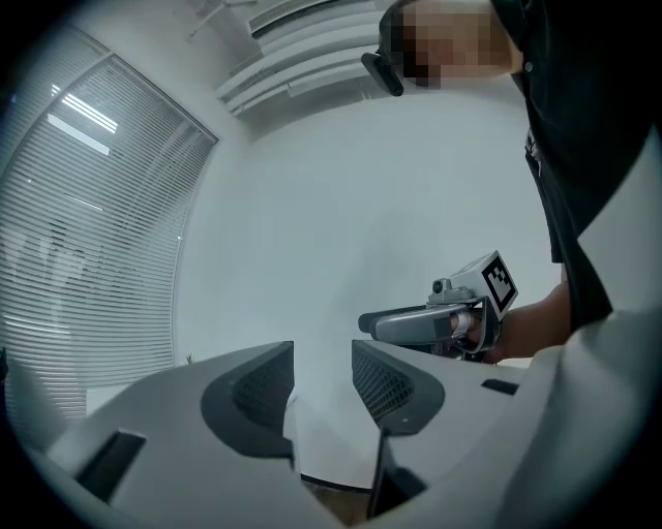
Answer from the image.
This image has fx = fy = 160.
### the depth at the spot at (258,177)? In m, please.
0.994

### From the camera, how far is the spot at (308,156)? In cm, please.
87.3

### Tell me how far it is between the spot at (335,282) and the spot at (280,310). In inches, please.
12.9

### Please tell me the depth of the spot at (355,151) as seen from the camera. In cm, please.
77.0

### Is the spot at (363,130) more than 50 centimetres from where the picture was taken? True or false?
true

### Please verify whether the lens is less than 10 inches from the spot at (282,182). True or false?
false

